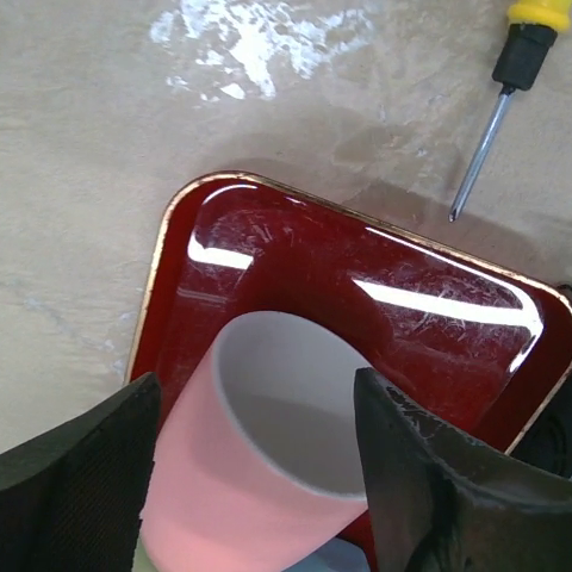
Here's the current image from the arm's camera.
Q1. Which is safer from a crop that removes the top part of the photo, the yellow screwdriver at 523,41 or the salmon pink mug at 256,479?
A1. The salmon pink mug.

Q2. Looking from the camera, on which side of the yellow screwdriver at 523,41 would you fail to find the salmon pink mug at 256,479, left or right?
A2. Right.

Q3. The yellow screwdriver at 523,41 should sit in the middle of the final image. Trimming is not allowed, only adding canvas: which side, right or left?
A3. Right.

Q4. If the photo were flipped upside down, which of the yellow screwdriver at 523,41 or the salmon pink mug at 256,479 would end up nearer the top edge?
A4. The salmon pink mug.

